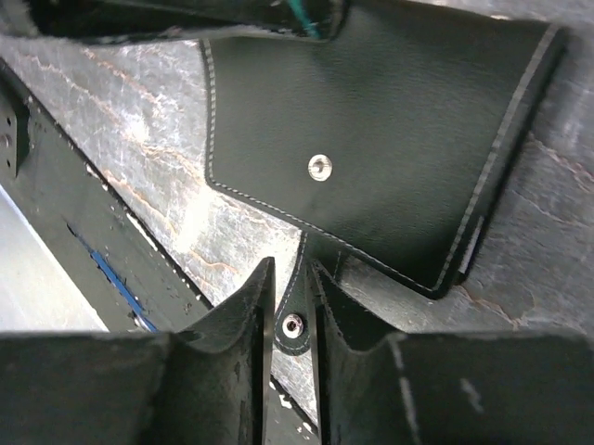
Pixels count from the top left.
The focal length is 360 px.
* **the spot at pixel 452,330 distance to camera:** 12.8 centimetres
